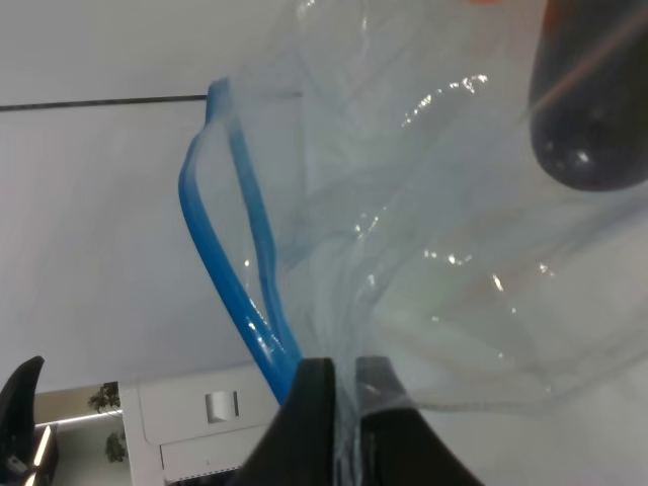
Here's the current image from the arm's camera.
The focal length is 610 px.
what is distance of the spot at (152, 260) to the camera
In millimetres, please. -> Somewhere near 686 millimetres.
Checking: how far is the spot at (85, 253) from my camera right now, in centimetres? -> Its depth is about 66.8 centimetres.
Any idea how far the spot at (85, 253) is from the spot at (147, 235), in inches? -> Straight line: 2.6 inches.
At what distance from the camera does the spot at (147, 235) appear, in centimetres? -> About 67.6 centimetres.
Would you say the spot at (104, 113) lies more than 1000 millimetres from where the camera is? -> No.
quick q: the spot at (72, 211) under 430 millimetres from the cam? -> No.
